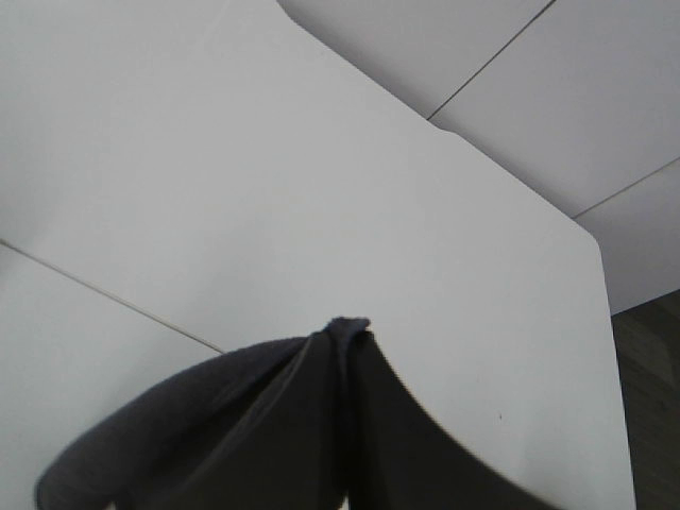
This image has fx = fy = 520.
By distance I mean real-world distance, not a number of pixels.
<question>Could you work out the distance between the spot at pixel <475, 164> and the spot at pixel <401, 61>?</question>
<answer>approximately 23.6 cm</answer>
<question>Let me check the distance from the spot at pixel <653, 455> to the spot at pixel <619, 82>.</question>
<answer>approximately 186.0 cm</answer>
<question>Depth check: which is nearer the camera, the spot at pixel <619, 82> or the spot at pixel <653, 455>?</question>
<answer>the spot at pixel <619, 82></answer>
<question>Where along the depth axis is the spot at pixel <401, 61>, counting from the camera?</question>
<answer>approximately 93.5 cm</answer>
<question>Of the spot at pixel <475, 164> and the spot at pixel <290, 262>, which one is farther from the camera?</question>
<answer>the spot at pixel <475, 164></answer>
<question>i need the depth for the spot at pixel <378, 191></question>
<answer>approximately 78.4 cm</answer>
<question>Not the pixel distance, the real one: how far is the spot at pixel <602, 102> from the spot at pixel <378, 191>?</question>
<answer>approximately 44.8 cm</answer>
